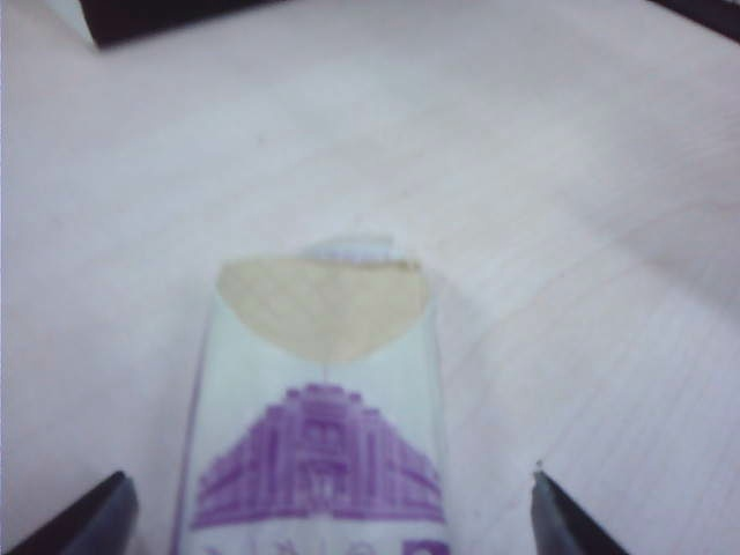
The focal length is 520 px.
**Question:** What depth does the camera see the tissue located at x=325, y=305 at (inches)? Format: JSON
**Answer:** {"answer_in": 4.7}

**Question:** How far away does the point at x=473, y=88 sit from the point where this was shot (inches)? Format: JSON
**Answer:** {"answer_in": 9.2}

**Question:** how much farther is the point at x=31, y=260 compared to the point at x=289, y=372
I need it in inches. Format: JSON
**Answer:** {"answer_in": 1.8}

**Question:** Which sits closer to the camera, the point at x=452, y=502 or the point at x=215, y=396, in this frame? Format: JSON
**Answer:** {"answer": "point at x=215, y=396"}

